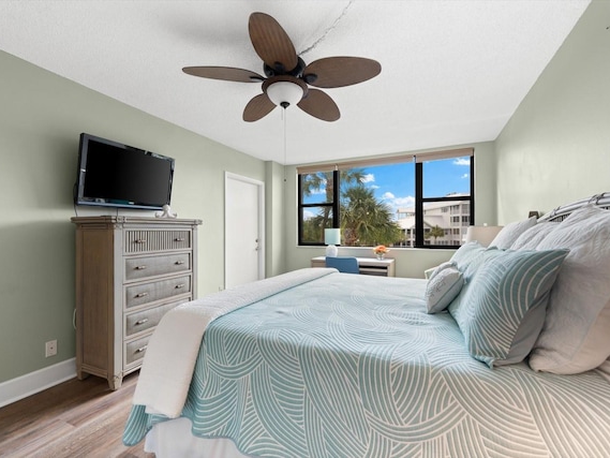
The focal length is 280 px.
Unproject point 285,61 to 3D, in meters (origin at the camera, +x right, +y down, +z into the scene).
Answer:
(-0.11, -0.96, 1.64)

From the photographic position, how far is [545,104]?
2.07m

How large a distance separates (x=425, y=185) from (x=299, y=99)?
10.1 ft

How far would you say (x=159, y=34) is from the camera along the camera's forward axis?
1794mm

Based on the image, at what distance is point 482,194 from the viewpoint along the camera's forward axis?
3877 millimetres

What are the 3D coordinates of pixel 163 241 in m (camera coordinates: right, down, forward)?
(-1.20, 0.11, 2.46)

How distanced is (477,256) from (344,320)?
786 mm

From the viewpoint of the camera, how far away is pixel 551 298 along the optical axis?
34.0 inches

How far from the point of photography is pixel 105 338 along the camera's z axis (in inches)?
83.3

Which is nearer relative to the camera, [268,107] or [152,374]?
[152,374]

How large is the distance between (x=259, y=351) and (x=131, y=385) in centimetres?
169

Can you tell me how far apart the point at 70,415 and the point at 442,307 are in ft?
7.59

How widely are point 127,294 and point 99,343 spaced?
1.36 ft

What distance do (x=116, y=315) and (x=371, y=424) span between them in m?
1.97

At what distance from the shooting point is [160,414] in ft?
4.02

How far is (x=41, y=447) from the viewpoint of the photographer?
153cm

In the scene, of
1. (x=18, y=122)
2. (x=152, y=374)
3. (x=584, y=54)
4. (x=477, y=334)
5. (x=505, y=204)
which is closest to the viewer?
(x=477, y=334)

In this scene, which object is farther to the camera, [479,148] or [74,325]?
[479,148]

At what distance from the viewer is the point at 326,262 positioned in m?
3.87

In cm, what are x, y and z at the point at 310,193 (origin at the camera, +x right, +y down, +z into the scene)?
(11, -64, 514)

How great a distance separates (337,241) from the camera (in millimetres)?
4494

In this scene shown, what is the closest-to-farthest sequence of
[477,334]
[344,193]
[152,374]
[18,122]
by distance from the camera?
[477,334], [152,374], [18,122], [344,193]

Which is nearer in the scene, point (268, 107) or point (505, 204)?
point (268, 107)
